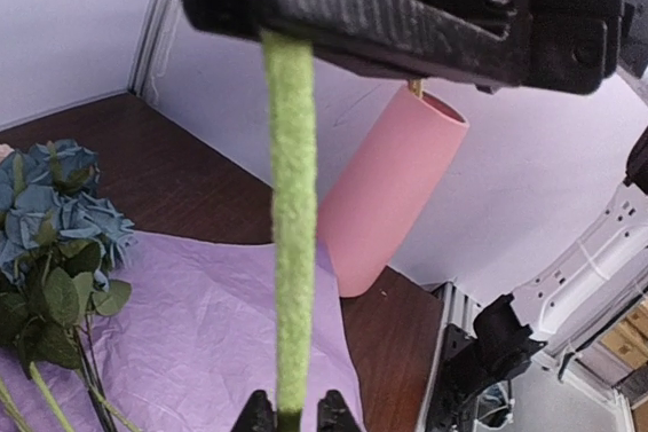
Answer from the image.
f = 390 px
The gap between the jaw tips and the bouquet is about 0.298 meters.
